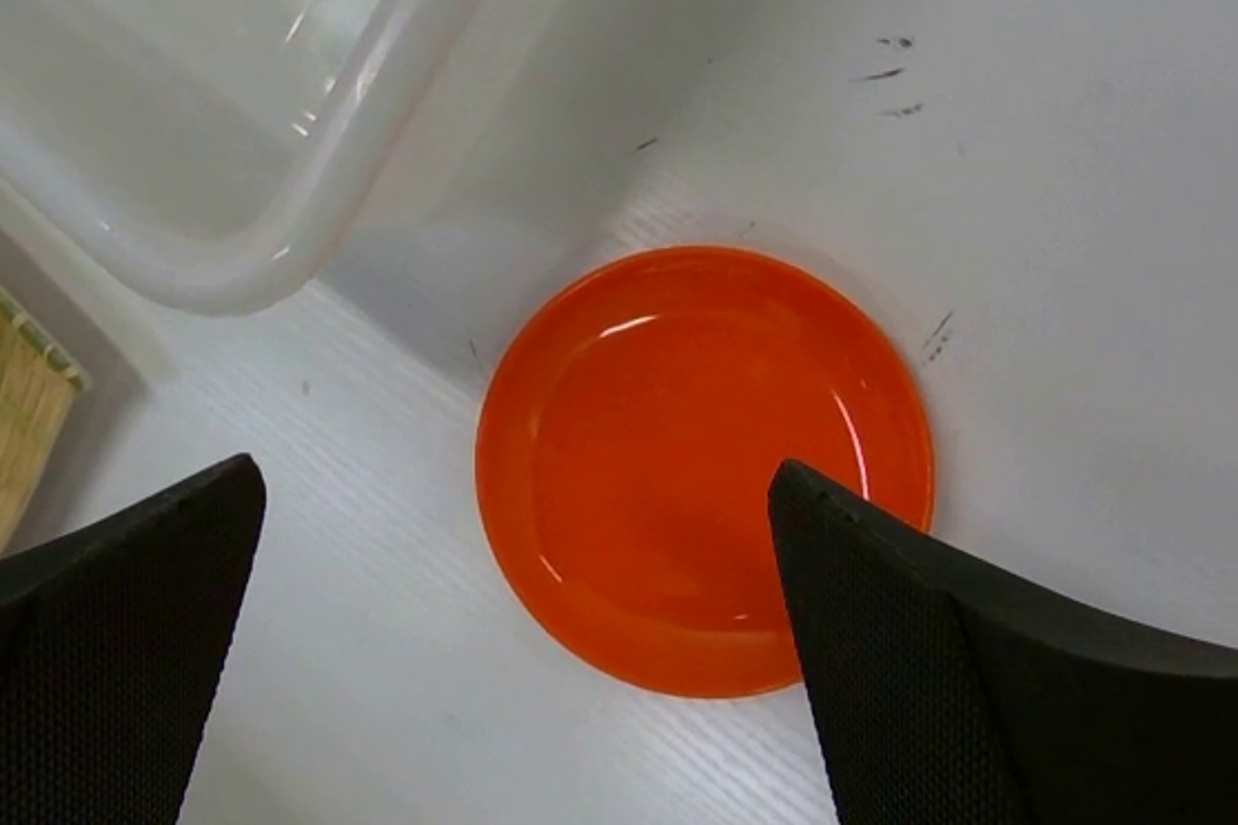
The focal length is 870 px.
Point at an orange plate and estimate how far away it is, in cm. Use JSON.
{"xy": [648, 404], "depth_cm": 30.3}
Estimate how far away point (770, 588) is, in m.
0.295
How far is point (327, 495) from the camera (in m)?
0.343
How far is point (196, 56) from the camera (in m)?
0.349
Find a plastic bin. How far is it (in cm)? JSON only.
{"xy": [185, 38], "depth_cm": 34.9}
